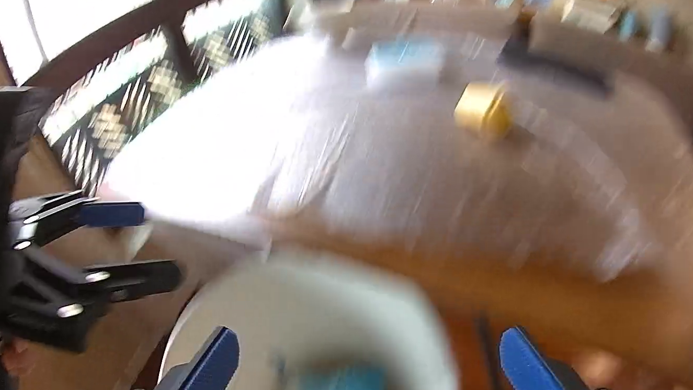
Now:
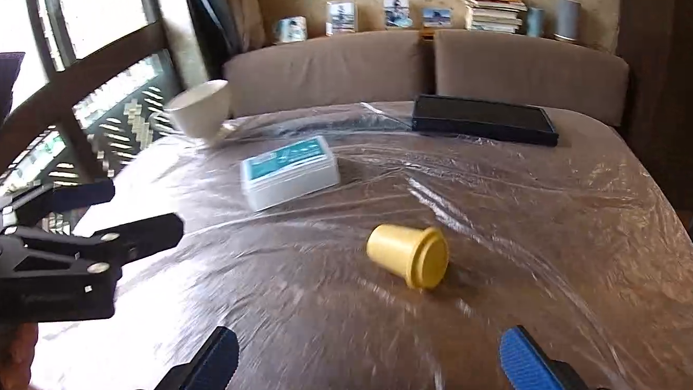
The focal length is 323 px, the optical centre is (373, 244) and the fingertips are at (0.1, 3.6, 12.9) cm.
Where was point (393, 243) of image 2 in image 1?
[474, 106]
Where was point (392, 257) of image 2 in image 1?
[469, 115]
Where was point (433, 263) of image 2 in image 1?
[499, 122]
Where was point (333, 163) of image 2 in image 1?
[437, 70]
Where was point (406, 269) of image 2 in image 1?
[478, 120]
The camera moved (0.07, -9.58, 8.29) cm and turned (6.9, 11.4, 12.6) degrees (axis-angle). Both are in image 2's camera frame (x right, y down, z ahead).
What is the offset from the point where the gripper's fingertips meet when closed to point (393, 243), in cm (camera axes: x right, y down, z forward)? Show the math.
In image 1: (474, 106)
Lens distortion: too large to triangulate
Depth ≈ 18.6 cm
Right of the camera = (x − centre x) × depth / focal length = (393 − 373) × 18.6 / 323 = 1.2 cm
Down from the camera = (y − centre y) × depth / focal length = (243 − 244) × 18.6 / 323 = -0.1 cm
From the fingertips = (right, down, depth) − fingertips = (1.2, -0.1, 18.6) − (0.1, 3.6, 12.9) = (1.1, -3.7, 5.7) cm
Between the fingers? no
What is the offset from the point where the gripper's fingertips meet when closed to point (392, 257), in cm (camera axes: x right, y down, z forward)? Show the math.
In image 1: (469, 115)
Lens distortion: too large to triangulate
Depth ≈ 18.5 cm
Right of the camera = (x − centre x) × depth / focal length = (392 − 373) × 18.5 / 323 = 1.1 cm
Down from the camera = (y − centre y) × depth / focal length = (257 − 244) × 18.5 / 323 = 0.7 cm
From the fingertips = (right, down, depth) − fingertips = (1.1, 0.7, 18.5) − (0.1, 3.6, 12.9) = (1.0, -2.9, 5.6) cm
Between the fingers? no
